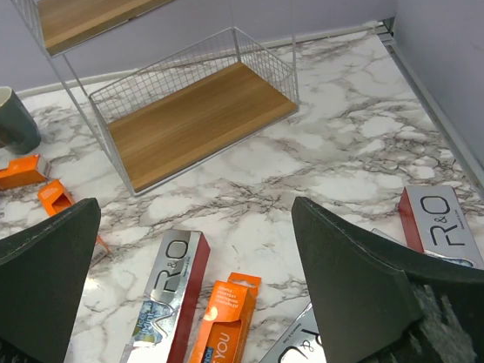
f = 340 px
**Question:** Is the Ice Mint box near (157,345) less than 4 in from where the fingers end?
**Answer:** No.

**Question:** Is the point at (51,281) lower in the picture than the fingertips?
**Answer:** Yes.

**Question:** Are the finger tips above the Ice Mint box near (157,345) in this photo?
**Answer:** Yes.

